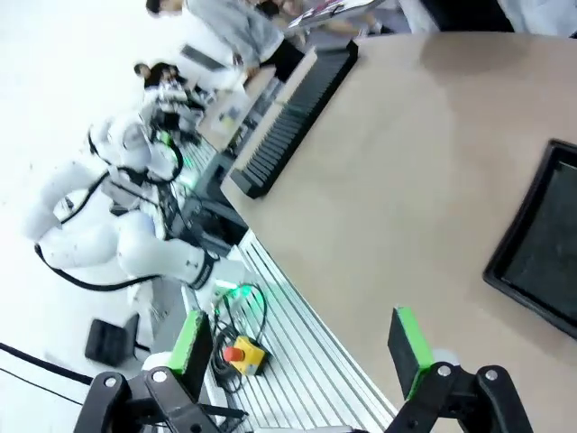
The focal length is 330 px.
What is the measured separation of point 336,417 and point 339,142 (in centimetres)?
55.6

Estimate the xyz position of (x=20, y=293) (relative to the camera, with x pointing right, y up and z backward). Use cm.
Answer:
(-284.7, -74.4, -252.0)

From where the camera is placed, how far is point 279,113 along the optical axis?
0.91 meters

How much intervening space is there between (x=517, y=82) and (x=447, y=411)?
49.1 cm

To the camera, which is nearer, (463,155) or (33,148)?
(463,155)

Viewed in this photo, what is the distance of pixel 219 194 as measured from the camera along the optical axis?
6.636 feet

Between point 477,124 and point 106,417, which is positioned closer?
point 106,417

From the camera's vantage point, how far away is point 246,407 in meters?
0.75

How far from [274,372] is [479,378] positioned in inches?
28.73

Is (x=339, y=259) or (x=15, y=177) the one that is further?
(x=15, y=177)

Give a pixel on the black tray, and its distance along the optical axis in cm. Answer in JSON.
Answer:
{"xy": [541, 262], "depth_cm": 26.6}

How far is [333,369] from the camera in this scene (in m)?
0.61

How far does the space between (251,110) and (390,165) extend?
4.603 feet

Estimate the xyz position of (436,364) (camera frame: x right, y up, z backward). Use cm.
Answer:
(4.9, -4.7, -9.2)

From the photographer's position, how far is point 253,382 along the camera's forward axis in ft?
2.54

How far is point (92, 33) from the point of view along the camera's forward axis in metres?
3.45

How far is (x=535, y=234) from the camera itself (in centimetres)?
28.3

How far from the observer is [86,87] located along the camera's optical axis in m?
3.77
